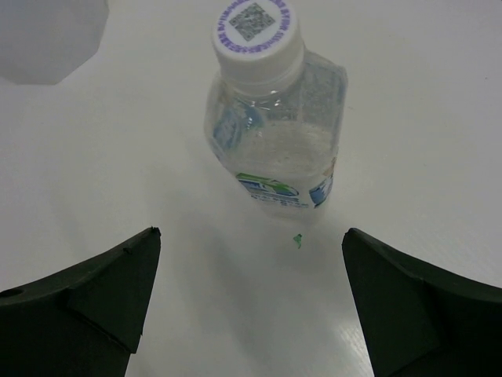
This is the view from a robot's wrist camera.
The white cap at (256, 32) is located 8.9 centimetres from the end effector's fingertips.
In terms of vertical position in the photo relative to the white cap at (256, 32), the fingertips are further down.
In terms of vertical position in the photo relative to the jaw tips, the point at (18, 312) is further down.
